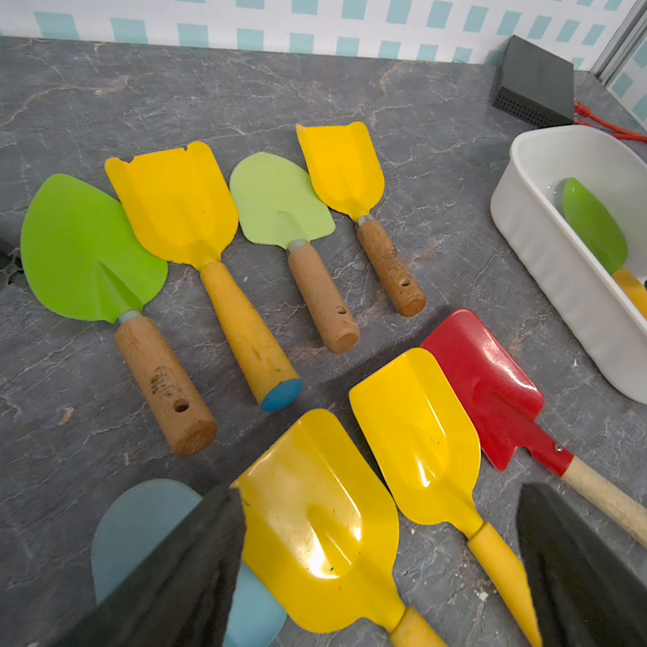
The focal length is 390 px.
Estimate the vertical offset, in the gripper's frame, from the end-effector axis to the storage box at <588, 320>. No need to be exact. down 7 centimeters
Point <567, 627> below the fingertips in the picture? yep
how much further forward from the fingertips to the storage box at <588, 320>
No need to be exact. 20 centimeters
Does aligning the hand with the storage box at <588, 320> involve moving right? yep
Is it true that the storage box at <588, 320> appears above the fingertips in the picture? yep
